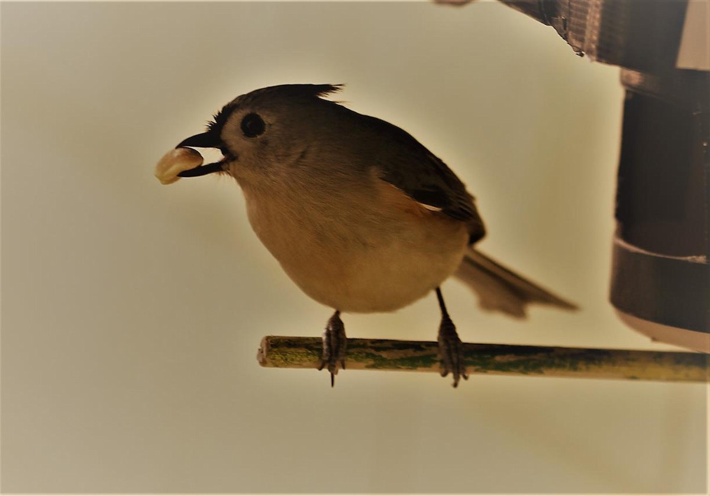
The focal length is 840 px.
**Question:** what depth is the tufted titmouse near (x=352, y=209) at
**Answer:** About 8.7 in

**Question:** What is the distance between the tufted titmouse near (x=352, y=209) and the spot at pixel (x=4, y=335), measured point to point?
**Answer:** About 4.3 in

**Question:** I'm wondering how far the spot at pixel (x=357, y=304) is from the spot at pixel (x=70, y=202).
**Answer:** About 3.5 in

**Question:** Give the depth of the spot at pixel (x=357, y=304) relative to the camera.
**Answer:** About 9.1 in

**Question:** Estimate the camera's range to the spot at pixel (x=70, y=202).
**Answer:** About 9.5 in

